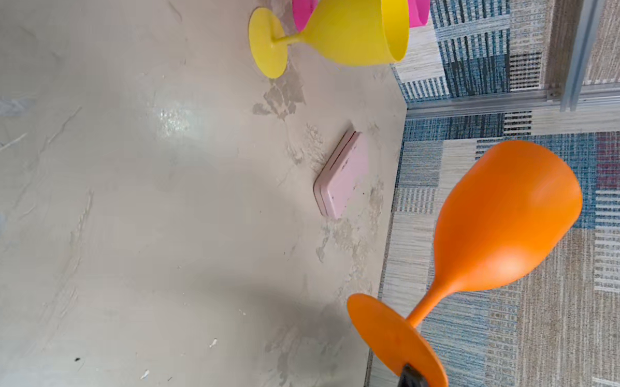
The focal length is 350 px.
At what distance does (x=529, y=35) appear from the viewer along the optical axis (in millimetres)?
705

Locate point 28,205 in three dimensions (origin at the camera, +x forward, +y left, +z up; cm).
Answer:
(25.0, 18.9, -0.9)

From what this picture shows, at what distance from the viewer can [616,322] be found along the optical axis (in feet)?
2.02

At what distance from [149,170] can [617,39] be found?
2.752 ft

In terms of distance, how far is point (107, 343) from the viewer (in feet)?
0.95

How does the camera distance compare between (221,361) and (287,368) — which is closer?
(221,361)

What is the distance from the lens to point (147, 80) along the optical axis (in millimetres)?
324

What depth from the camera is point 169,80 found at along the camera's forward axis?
34.1 centimetres

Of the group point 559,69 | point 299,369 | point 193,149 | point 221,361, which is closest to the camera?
point 193,149

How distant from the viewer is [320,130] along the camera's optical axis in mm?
569

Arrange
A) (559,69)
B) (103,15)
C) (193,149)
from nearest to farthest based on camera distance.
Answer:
(103,15)
(193,149)
(559,69)

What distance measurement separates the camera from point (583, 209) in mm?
710

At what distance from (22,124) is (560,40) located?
2.795ft

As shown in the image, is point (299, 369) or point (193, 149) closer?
point (193, 149)

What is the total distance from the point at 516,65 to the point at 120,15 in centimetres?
78.7

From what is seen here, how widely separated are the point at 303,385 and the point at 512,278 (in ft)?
1.36

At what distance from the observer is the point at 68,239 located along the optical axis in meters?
0.27

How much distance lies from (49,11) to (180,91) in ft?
0.35

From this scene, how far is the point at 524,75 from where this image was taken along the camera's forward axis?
0.80m

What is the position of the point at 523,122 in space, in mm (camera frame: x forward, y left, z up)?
(841, -530, 163)

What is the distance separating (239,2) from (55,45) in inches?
8.11

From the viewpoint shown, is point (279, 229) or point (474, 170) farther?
point (279, 229)

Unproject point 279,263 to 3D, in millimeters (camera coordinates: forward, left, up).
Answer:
(482, 41, -93)
